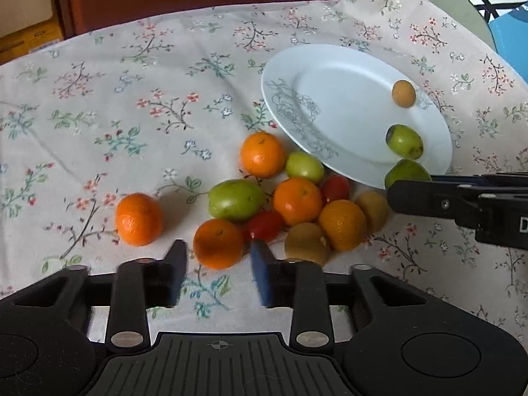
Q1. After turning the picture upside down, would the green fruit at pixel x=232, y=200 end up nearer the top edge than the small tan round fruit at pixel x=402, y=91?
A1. yes

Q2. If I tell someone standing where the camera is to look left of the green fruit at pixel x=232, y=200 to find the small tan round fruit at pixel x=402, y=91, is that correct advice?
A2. no

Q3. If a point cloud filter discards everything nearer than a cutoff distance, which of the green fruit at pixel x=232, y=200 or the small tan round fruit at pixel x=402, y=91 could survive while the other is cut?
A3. the small tan round fruit

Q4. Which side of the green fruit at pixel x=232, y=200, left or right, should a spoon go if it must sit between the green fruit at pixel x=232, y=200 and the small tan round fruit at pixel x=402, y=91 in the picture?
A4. right

